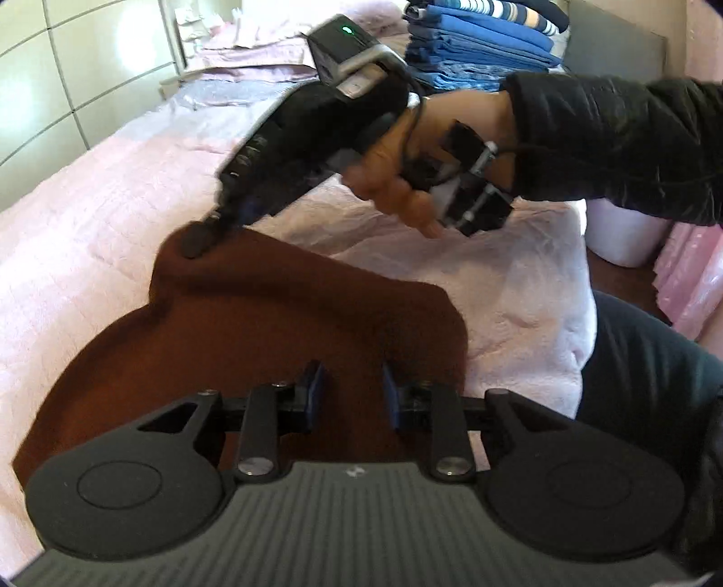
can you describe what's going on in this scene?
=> someone in dark sleeves is using a black handheld gripper to lift part of a brown cloth on a bed. the bed has a pale cover, and there are piles of folded fabric further back. another gripper's black jaws show at the bottom of the view.
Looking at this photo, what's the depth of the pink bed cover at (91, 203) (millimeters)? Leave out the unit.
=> 524
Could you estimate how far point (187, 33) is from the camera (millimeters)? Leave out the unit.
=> 1448
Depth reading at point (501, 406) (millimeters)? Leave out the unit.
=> 82
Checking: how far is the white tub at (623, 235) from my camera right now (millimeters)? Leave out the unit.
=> 954
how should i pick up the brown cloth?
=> pinch it by an edge or a fold and lift it gently so it doesn't bunch up.
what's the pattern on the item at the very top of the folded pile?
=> stripes
